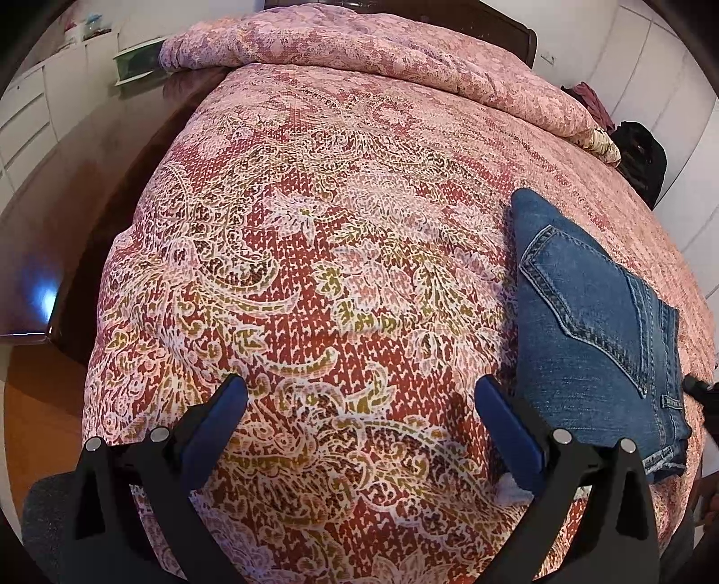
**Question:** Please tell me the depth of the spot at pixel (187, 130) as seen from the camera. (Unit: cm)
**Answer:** 23

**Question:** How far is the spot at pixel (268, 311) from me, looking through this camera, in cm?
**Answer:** 12

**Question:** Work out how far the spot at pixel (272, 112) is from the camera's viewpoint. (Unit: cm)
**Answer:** 26

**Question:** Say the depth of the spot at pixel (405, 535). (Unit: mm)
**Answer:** 78

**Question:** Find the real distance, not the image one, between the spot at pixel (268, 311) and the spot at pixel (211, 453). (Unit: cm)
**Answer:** 7

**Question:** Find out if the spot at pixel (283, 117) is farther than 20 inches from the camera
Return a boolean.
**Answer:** False

